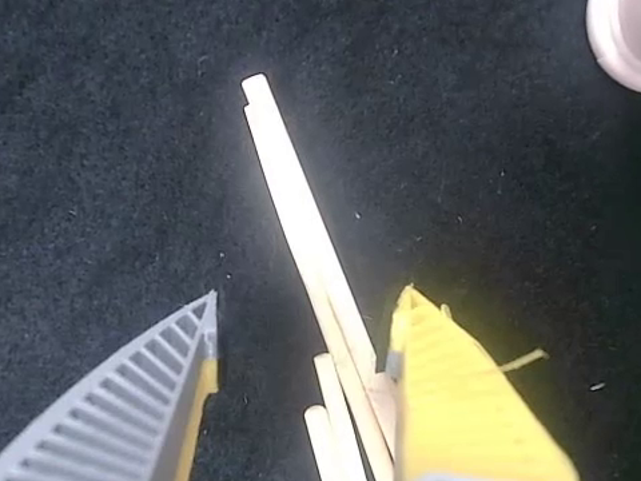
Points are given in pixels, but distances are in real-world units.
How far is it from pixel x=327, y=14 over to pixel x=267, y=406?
approx. 10.1 cm
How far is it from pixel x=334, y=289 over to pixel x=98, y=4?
approx. 9.2 cm
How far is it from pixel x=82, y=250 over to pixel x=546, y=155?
approx. 12.1 cm
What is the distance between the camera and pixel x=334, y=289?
approx. 15.4 cm
